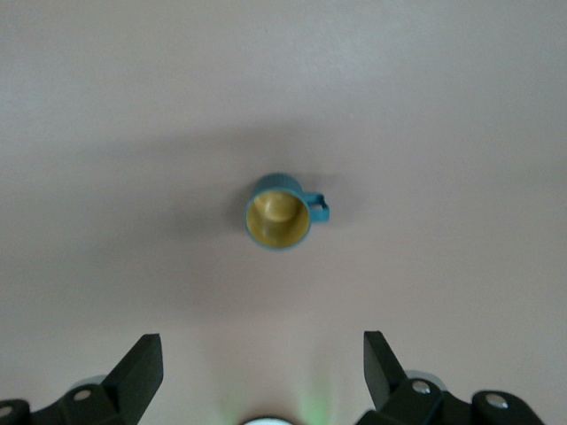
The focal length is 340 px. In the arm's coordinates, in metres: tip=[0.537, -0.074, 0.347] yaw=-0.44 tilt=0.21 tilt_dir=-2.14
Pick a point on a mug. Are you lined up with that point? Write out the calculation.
Mug: at (280, 214)
Where the gripper would land: (280, 187)
Gap right in the picture ≈ -0.004 m
Gap up in the picture ≈ -0.055 m
Picture right, in the arm's axes = (cos(yaw), sin(yaw)) = (cos(-0.44), sin(-0.44)) = (0.905, -0.426)
Picture up, in the arm's axes = (-sin(yaw), cos(yaw)) = (0.426, 0.905)
Move = gap right × picture right + gap up × picture up = -0.004 × (0.905, -0.426) + (-0.055) × (0.426, 0.905) = (-0.027, -0.048) m
New position = tip + move = (0.537, -0.074) + (-0.027, -0.048) = (0.510, -0.122) m
Length of the move = √((-0.027)² + (-0.048)²) = 0.055 m
Lined up (within 0.02 m)? 0.055 ≥ 0.02, so no
